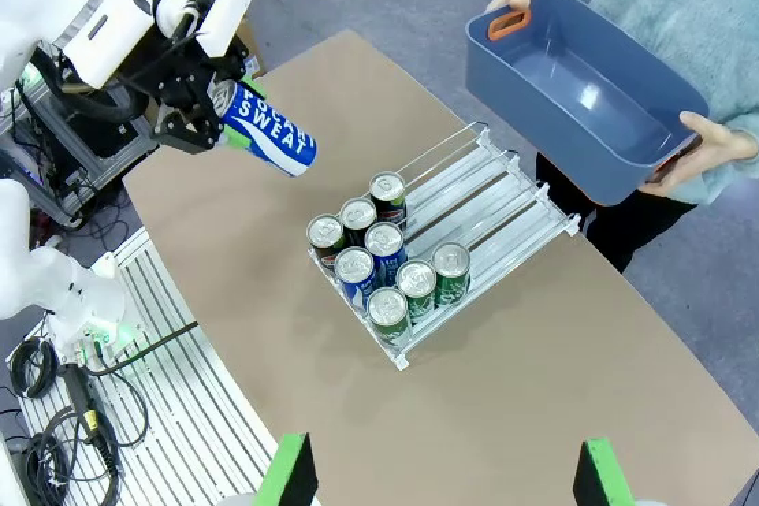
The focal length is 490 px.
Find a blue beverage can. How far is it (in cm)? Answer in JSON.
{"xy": [353, 264], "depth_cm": 63.3}
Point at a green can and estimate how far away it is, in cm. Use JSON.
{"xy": [387, 305], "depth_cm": 61.7}
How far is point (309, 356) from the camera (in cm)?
74.2
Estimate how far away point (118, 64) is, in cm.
26.1
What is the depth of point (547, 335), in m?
0.75
